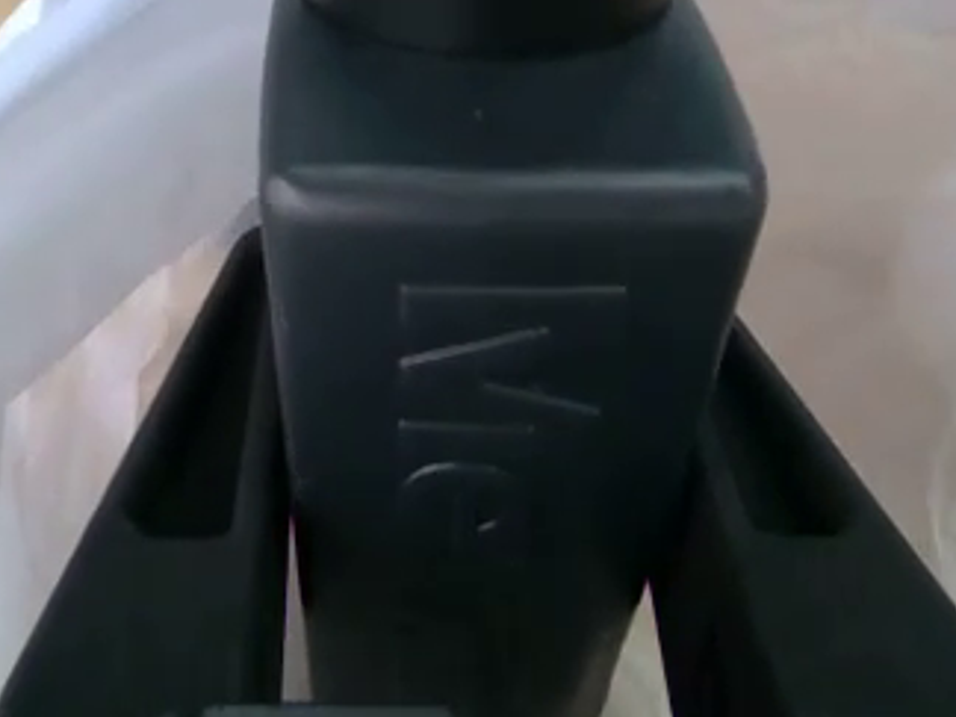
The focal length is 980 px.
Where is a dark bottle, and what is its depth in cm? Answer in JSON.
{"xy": [511, 193], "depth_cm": 6.3}
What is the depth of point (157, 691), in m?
0.066
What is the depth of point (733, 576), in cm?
7.5
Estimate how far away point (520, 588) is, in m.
0.089
